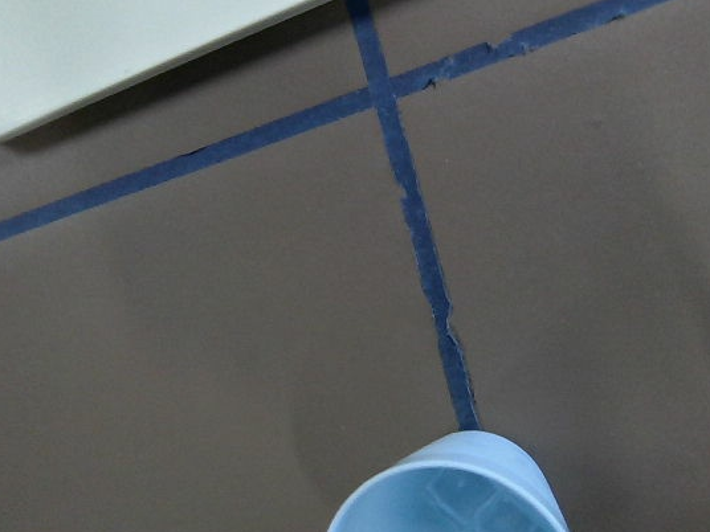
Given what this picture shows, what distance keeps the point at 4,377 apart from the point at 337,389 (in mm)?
183

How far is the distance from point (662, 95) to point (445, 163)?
87mm

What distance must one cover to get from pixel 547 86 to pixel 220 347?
183 mm

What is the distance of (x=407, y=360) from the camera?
0.851 ft

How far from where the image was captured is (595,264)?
238 millimetres

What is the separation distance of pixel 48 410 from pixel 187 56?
190 mm

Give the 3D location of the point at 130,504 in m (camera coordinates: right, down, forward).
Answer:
(-0.108, 0.116, 0.299)

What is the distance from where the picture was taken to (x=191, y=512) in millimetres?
289

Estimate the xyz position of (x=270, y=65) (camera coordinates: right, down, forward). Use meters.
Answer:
(-0.039, -0.092, 0.282)

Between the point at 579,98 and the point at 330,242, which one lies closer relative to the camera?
the point at 579,98

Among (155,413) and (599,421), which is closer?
(599,421)

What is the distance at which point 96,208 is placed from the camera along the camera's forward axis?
1.012 ft

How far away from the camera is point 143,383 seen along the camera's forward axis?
0.978 feet

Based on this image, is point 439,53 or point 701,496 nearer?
point 701,496

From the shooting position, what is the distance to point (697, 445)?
0.741 feet

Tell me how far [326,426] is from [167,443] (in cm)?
8.1

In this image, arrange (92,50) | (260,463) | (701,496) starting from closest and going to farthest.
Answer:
1. (701,496)
2. (260,463)
3. (92,50)

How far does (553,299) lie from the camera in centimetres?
24.2

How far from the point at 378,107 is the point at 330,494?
17.0 centimetres

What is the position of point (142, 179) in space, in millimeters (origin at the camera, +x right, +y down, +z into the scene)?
(-103, -42, 301)

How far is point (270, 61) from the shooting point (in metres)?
0.282

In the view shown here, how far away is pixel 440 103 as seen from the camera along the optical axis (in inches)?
10.14

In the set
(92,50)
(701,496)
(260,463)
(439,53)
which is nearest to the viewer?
(701,496)
